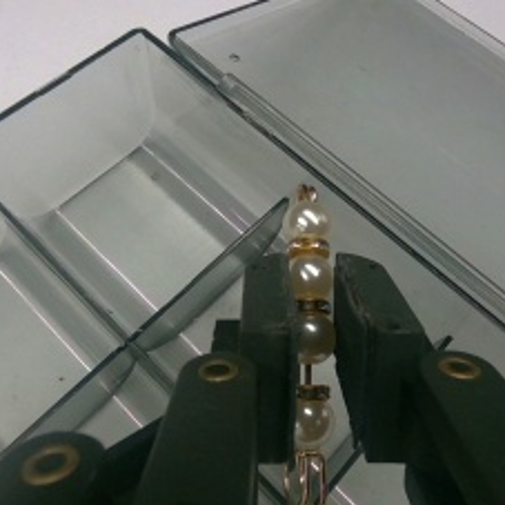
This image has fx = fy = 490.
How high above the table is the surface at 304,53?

Approx. 0 cm.

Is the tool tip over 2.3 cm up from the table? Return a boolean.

True.

